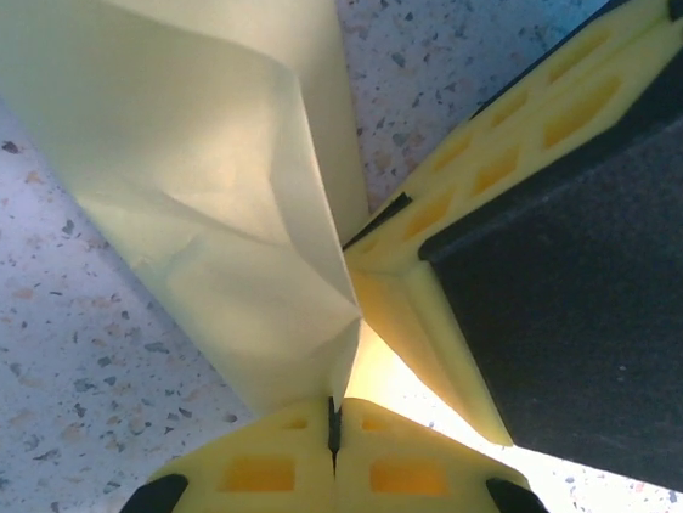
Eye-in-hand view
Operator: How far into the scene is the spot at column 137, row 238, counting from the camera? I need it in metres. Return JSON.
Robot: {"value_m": 0.087}
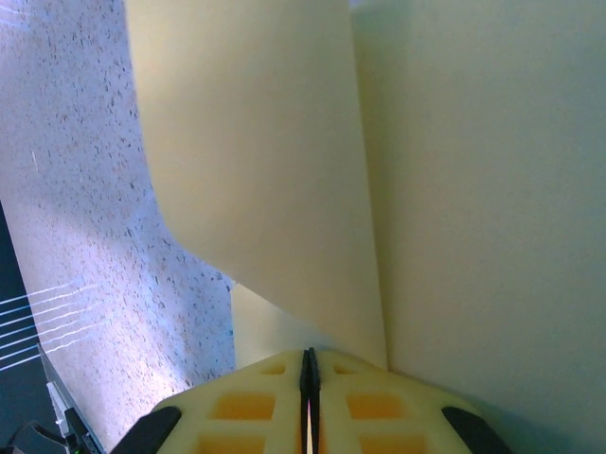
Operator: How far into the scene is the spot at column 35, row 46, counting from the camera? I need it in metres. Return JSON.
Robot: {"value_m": 0.219}
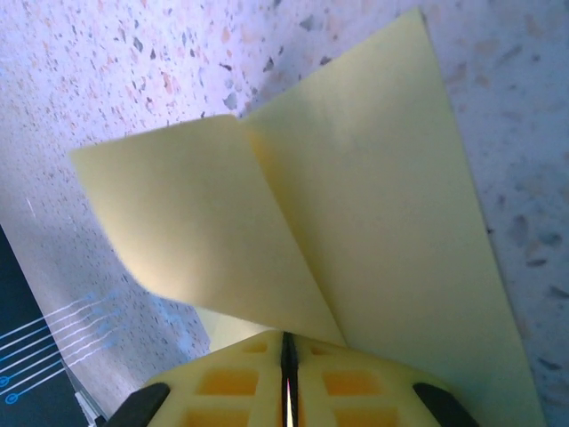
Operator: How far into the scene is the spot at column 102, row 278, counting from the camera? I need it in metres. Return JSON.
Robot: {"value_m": 0.215}
